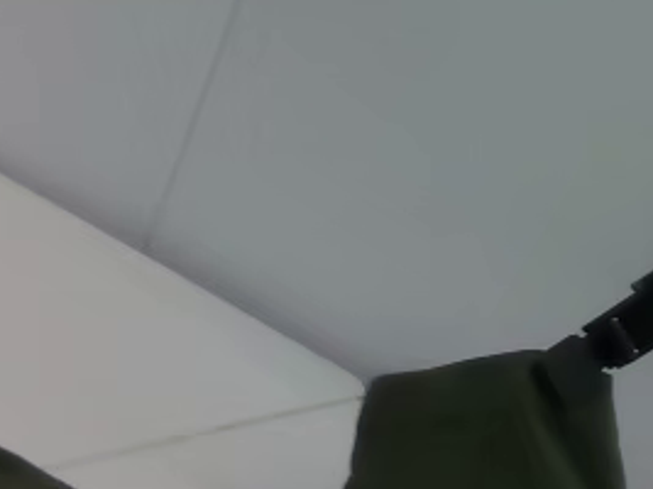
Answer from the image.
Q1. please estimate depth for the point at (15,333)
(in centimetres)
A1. 75.3 centimeters

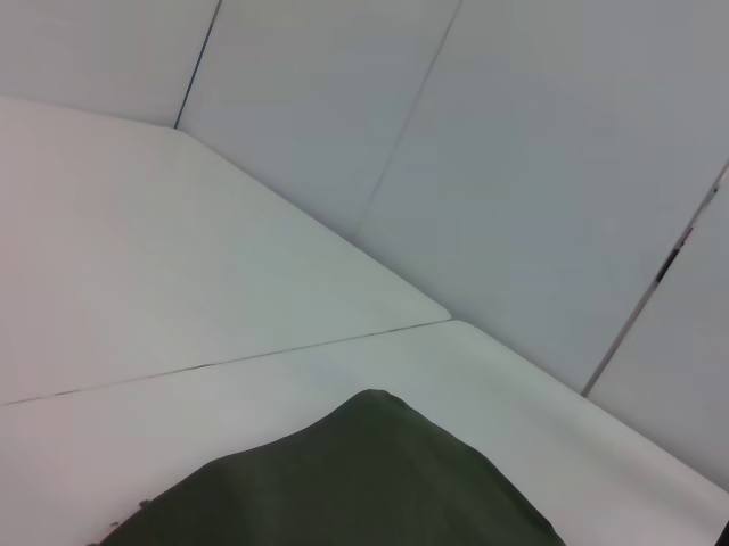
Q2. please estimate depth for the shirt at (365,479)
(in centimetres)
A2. 44.1 centimeters

